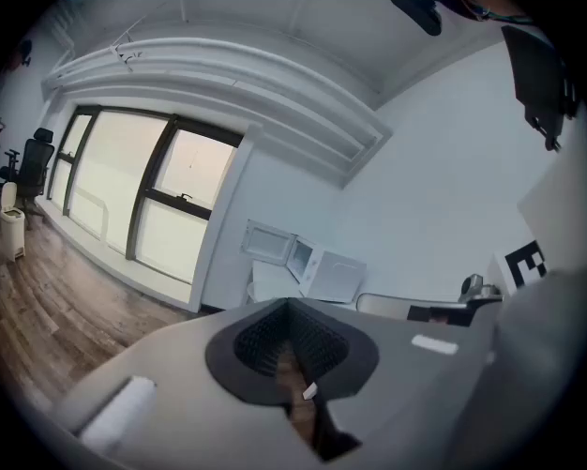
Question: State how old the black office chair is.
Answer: The photo can't show its age.

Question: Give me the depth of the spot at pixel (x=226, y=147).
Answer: About 46.7 inches from the camera.

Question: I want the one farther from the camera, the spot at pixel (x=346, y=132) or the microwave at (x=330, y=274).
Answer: I'd go with the spot at pixel (x=346, y=132).

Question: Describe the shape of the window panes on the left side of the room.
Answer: They are rectangular, though the wide-angle lens makes them look slanted and slightly curved.

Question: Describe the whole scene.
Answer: A fisheye view shows a room with white walls, exposed pipes near the ceiling and a wood-look floor. Large dark-framed windows are on the left, with a black office chair near them, and a white appliance with its door open stands by the far wall. Gripper jaws with dark textured inner surfaces fill the lower part of the view.

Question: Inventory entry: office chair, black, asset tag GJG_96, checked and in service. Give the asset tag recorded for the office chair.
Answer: GJG_96

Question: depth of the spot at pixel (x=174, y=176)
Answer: Estimated at 42.7 inches.

